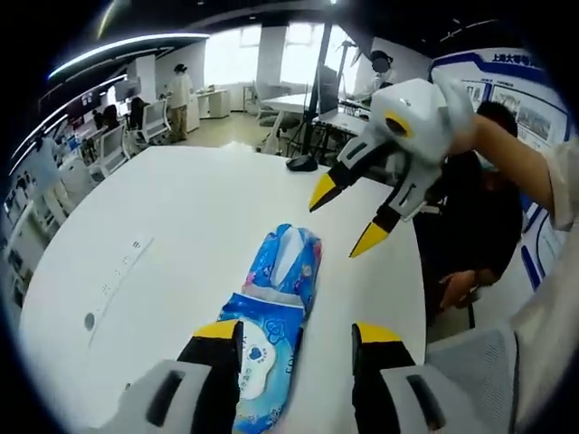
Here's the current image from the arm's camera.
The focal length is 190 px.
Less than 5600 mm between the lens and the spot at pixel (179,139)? Yes.
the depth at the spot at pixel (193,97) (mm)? 2293 mm.
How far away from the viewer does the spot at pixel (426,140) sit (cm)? 10.7 cm.
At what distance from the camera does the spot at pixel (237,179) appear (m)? 0.490 m.
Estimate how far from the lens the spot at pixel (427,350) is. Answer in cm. 23.0 cm.
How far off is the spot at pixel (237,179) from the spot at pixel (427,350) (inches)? 23.2 in.
